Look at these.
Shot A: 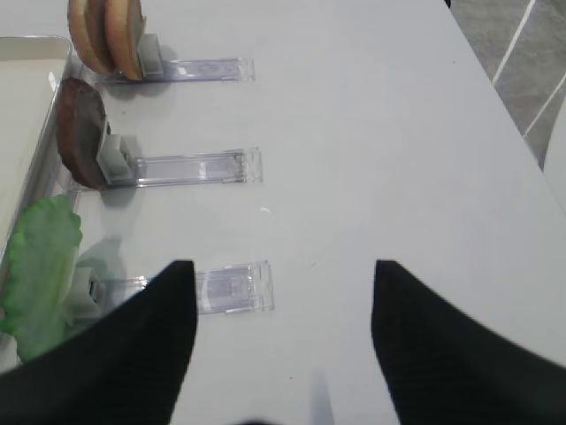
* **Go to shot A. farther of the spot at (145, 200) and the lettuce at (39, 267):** the spot at (145, 200)
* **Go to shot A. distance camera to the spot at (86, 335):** 3.1 inches
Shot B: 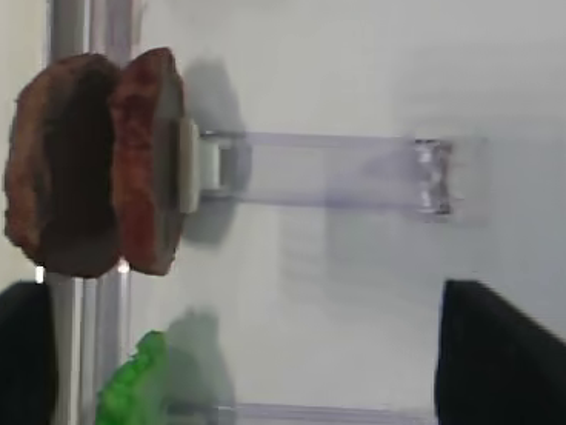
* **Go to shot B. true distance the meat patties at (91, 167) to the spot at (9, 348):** 8.0 inches
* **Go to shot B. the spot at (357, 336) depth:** 13.8 inches
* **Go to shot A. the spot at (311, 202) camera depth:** 15.4 inches
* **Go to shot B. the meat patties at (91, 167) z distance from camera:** 11.6 inches
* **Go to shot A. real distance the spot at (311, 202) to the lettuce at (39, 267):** 8.6 inches
